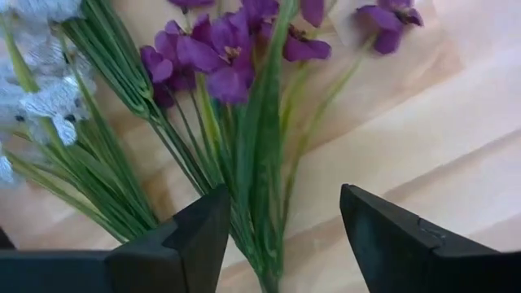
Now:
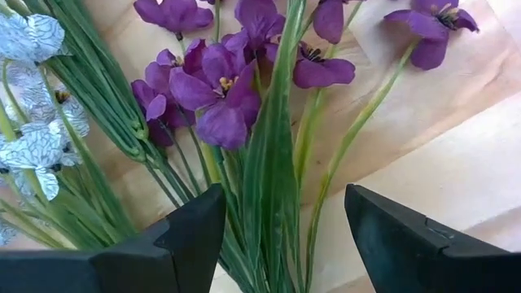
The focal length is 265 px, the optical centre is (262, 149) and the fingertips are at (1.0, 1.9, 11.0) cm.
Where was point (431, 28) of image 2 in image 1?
[390, 21]
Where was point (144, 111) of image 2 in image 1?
[150, 74]
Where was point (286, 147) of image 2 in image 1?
[275, 106]
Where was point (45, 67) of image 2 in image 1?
[57, 28]
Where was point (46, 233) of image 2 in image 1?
[51, 182]
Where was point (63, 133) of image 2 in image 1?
[78, 88]
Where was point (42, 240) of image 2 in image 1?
[49, 187]
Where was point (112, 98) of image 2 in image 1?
[121, 59]
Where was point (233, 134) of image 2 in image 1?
[235, 92]
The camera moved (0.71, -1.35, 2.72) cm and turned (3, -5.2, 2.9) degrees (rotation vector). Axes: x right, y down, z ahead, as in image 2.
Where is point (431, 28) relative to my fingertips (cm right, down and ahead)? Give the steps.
Match in image 1: (390, 21)
Lens distortion: small
Corrected for the turn = (390, 21) rotated by (-3, 5.2, -2.9) degrees = (411, 25)
Shift in x = 411 - 431 = -20 px
Pixels from centre = 411 - 262 = 149 px
Depth = (focal length × move right - pixels from centre × move ahead) / shift = (265 × 0.71 - 149 × 2.72) / (-20) = (188.15 - 405.28) / (-20) = -217.13 / (-20) = 10.9 cm
Right of the camera = (x - centre x) × depth / focal length = (431 - 262) × 10.9 / 265 = 7.0 cm
Down from the camera = (y - centre y) × depth / focal length = (28 - 149) × 10.9 / 265 = -5.0 cm
From the fingertips = (right, down, depth) - fingertips = (7.0, -5.0, 10.9) - (1.0, 1.9, 11.0) = (6.0, -6.9, -0.1) cm
If I closed now, would that point be between the fingertips? no
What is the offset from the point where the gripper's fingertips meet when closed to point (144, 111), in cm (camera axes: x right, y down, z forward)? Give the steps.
Match in image 1: (150, 74)
Lens distortion: small
Corrected for the turn = (150, 74) rotated by (-3, 5.2, -2.9) degrees = (175, 96)
Shift in x = 175 - 144 = 31 px
Pixels from centre = 175 - 262 = -87 px
Depth = (focal length × move right - pixels from centre × move ahead) / shift = (265 × 0.71 - (-87) × 2.72) / 31 = (188.15 - (-236.64)) / 31 = 424.79 / 31 = 13.7 cm
Right of the camera = (x - centre x) × depth / focal length = (144 - 262) × 13.7 / 265 = -6.1 cm
Down from the camera = (y - centre y) × depth / focal length = (111 - 149) × 13.7 / 265 = -2.0 cm
From the fingertips = (right, down, depth) - fingertips = (-6.1, -2.0, 13.7) - (1.0, 1.9, 11.0) = (-7.1, -3.9, 2.7) cm
If I closed now, would that point be between the fingertips? no
